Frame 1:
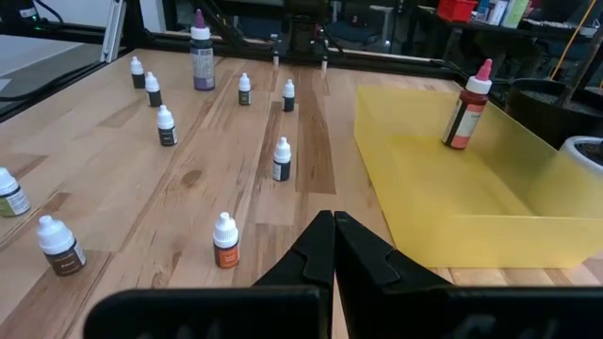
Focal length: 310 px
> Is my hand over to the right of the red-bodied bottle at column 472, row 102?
Nope.
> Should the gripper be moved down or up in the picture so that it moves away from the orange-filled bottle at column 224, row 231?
up
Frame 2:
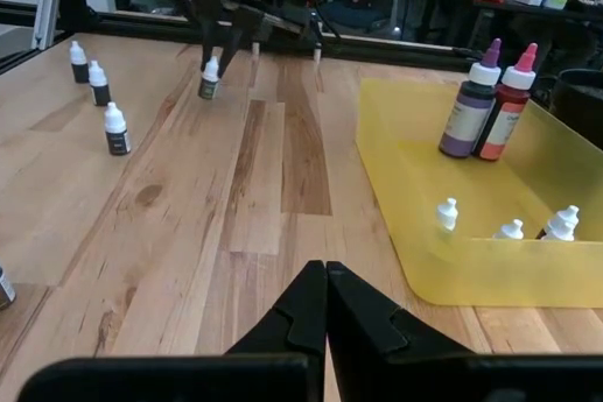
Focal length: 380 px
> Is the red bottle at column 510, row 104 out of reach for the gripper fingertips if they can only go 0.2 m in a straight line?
Yep.
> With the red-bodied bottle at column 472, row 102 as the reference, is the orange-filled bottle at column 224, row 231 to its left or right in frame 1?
left
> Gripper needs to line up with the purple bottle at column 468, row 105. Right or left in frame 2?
right
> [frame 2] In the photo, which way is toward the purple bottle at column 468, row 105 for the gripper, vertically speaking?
up
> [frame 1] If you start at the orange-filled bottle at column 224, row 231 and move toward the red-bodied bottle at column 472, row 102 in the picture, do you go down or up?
up
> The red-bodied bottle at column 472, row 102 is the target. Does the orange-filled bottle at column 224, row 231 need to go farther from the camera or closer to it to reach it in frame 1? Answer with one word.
farther
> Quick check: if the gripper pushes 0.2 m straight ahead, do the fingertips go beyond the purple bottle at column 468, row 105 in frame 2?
Nope.
